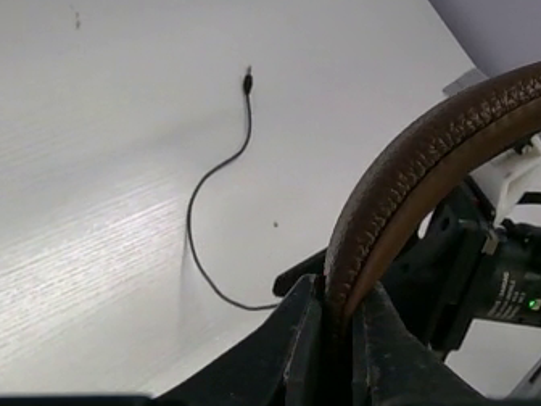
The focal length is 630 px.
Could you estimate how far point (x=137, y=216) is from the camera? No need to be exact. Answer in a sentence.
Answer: From the viewpoint of this photo, point (x=137, y=216) is 527 millimeters away.
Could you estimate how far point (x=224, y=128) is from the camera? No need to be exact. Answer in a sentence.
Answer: From the viewpoint of this photo, point (x=224, y=128) is 598 millimeters away.
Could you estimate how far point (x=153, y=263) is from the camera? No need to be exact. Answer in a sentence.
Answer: From the viewpoint of this photo, point (x=153, y=263) is 514 millimeters away.
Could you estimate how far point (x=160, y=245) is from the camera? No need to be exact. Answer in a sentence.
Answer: From the viewpoint of this photo, point (x=160, y=245) is 524 millimeters away.
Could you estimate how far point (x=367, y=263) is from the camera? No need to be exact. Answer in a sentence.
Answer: From the viewpoint of this photo, point (x=367, y=263) is 122 millimeters away.
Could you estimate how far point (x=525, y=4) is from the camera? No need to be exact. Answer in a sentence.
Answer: From the viewpoint of this photo, point (x=525, y=4) is 732 millimeters away.
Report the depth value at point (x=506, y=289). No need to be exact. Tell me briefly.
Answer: The depth of point (x=506, y=289) is 337 millimeters.
